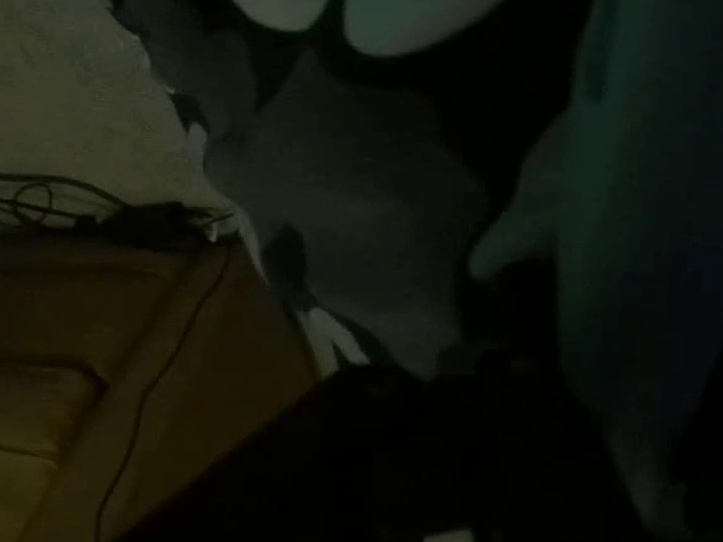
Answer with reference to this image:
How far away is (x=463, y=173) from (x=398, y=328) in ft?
0.200

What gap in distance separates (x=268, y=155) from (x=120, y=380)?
88.6cm

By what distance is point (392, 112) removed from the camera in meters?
0.158

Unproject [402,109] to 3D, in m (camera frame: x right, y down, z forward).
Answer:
(0.007, -0.028, 0.156)

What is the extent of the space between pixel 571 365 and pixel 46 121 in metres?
1.119

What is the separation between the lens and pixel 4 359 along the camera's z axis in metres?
1.089

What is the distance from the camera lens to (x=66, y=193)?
122.4 cm

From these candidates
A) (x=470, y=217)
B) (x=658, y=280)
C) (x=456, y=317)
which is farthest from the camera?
(x=456, y=317)

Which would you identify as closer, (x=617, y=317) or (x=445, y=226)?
(x=617, y=317)

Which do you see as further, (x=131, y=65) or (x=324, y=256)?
(x=131, y=65)

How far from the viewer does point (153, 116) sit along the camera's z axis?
1.100 meters

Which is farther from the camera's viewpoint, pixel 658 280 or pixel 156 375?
pixel 156 375

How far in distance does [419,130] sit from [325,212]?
0.051 metres

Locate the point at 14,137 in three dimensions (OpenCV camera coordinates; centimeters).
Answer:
(-44.1, -17.1, 118.2)

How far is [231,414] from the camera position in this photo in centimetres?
118.6

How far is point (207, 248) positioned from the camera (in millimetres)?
1209

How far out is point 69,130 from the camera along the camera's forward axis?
1148mm

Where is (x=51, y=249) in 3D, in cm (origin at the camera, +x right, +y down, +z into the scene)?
(-41.5, -3.0, 125.5)

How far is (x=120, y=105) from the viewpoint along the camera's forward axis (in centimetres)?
109.7

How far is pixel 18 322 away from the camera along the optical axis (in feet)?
3.748

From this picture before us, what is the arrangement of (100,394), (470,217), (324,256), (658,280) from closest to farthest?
(658,280) < (470,217) < (324,256) < (100,394)

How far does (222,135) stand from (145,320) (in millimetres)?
890
